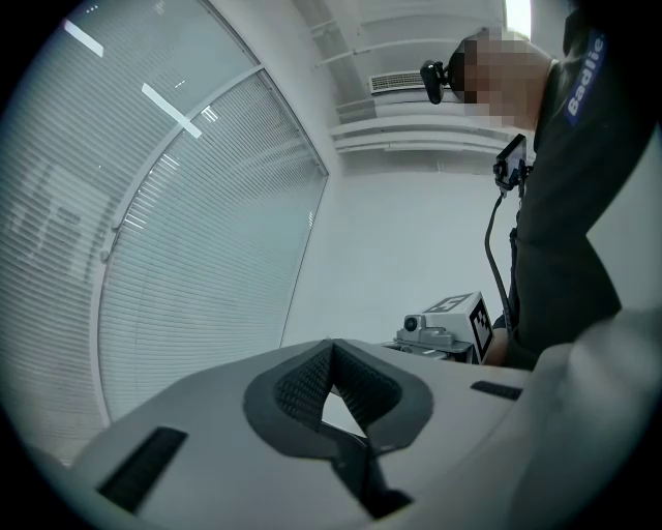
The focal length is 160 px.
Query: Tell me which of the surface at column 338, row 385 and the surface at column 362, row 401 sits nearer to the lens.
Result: surface at column 362, row 401
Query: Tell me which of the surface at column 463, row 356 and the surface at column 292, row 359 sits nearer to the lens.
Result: surface at column 292, row 359
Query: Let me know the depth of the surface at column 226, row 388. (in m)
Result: 0.047
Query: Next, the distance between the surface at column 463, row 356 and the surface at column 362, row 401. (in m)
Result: 0.181
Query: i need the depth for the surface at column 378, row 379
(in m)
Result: 0.063
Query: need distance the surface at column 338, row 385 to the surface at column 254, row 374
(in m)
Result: 0.064
